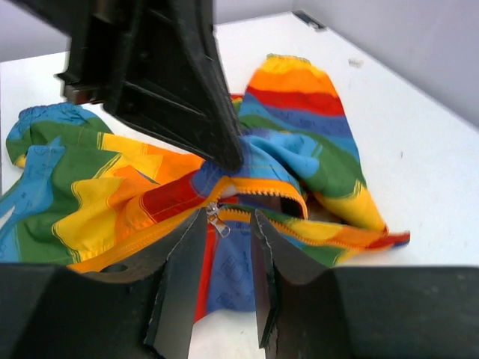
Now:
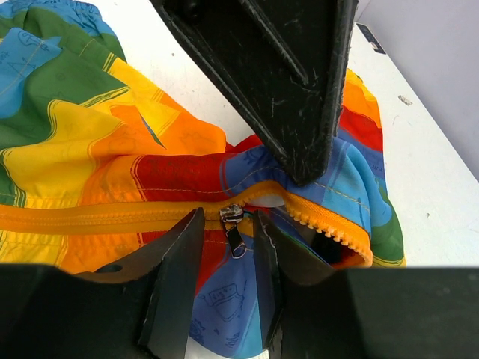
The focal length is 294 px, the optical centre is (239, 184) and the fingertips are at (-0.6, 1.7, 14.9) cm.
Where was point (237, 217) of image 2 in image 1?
[215, 210]
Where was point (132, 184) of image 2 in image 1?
[144, 215]
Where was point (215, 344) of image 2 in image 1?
[241, 303]
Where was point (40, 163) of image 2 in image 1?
[79, 223]
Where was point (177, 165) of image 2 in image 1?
[165, 191]
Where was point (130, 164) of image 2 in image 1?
[137, 202]
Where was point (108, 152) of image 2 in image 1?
[120, 200]
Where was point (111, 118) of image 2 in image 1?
[114, 178]
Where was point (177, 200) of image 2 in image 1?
[175, 213]
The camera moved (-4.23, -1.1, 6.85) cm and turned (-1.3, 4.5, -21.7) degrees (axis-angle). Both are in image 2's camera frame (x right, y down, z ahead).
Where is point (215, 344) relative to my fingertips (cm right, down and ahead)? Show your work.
In image 1: (241, 303)
Lens distortion: small
With the camera's turn undone = (241, 303) rotated by (1.3, -4.5, 21.7) degrees = (176, 284)
Disparity in y = 284 - 344 = -60 px
Pixels from centre = 284 - 184 = 100 px
Depth = (focal length * move down - pixels from centre * move ahead) / disparity = (294 * (-1.1) - 100 * 6.85) / (-60) = (-323.4 - 685) / (-60) = -1008.4 / (-60) = 16.8 cm
Right of the camera: about -1.4 cm
Down from the camera: about 9.3 cm
From the fingertips = (right, down, depth) - fingertips = (-1.4, 9.3, 16.8) - (-0.6, 1.7, 14.9) = (-0.8, 7.6, 1.9) cm
Is that point where the fingertips would close? no
